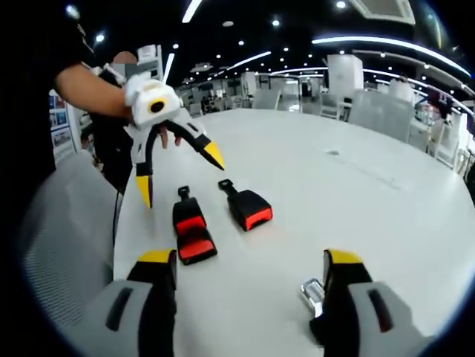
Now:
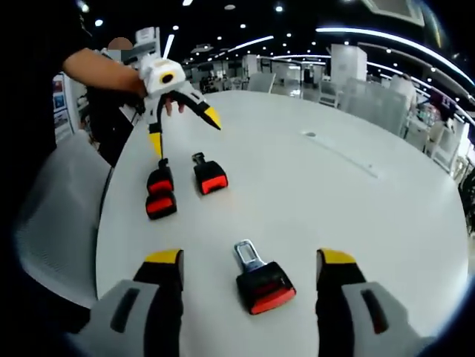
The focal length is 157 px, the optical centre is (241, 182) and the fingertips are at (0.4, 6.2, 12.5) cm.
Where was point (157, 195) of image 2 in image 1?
[189, 235]
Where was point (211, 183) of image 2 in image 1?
[255, 218]
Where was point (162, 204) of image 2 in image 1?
[200, 248]
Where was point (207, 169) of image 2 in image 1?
[245, 201]
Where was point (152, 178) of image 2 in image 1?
[177, 214]
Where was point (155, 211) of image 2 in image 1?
[191, 256]
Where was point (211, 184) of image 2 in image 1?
[256, 218]
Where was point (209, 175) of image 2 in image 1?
[251, 208]
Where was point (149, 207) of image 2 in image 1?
[183, 252]
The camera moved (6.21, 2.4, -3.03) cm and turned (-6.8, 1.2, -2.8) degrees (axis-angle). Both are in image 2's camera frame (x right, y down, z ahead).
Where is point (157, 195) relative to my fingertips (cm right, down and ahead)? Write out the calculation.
Match in image 1: (189, 235)
Lens distortion: too large to triangulate
Estimated depth ≈ 22.9 cm
Right of the camera ≈ -13.7 cm
Down from the camera ≈ 2.1 cm
From the fingertips = (right, down, depth) - fingertips = (-13.7, 2.1, 22.9) - (0.4, 6.2, 12.5) = (-14.1, -4.1, 10.4) cm
Between the fingers? no
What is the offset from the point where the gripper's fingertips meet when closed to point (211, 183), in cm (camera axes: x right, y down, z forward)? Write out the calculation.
Match in image 1: (255, 218)
Lens distortion: small
With the camera's turn undone = (255, 218) rotated by (6.8, -1.2, 2.8) degrees = (250, 199)
Parallax in x = 250 - 211 = 39 px
Pixels from centre = 250 - 241 = 9 px
Depth = (focal length * move right - pixels from centre * move ahead) / parallax = (157 * 6.21 - 9 * (-3.03)) / 39 = (974.97 - (-27.27)) / 39 = 1002.24 / 39 = 25.7 cm
Right of the camera ≈ -5.1 cm
Down from the camera ≈ 0.1 cm
From the fingertips = (right, down, depth) - fingertips = (-5.1, 0.1, 25.7) - (0.4, 6.2, 12.5) = (-5.5, -6.1, 13.2) cm
Between the fingers? no
